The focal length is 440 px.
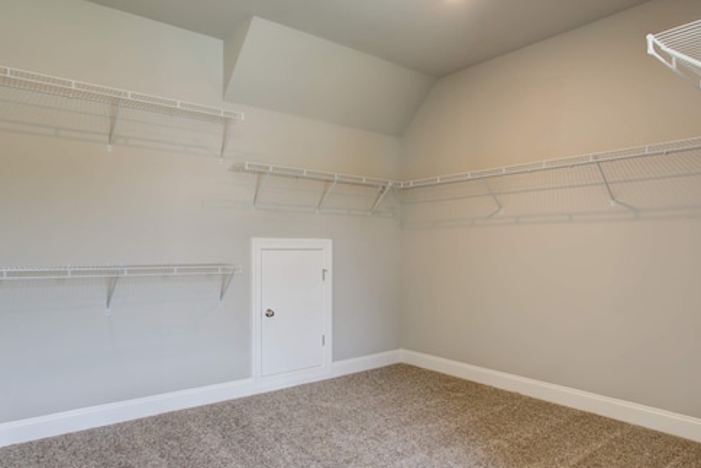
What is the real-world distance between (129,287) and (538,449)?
2960 mm

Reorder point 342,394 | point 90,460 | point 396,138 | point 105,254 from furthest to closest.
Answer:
point 396,138 > point 342,394 > point 105,254 > point 90,460

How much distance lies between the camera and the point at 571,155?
11.9 feet

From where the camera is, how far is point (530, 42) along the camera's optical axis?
12.5 ft

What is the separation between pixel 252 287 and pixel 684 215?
3.21 m

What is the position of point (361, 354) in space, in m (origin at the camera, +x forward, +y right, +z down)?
(4.53, 0.10, 1.25)

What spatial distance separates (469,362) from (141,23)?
4040 millimetres

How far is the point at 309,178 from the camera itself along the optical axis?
13.6 ft

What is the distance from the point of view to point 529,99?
3.87 meters

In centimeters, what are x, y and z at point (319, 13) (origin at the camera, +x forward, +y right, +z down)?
(322, -24, -162)

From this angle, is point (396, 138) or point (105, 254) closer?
point (105, 254)

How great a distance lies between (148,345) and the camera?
317 centimetres

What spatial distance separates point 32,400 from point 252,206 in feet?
6.86

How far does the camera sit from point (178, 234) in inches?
131

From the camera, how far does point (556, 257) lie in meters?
3.69

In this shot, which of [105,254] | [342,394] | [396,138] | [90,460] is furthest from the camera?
[396,138]

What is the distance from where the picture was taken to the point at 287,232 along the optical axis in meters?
4.00

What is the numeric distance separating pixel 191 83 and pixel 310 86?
3.41ft

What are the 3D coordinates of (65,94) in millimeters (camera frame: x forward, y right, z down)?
(2824, -1924, -936)

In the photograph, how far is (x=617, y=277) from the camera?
335cm

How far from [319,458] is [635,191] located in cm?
285

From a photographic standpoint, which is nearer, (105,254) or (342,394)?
(105,254)

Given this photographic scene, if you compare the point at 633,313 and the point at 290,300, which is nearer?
the point at 633,313
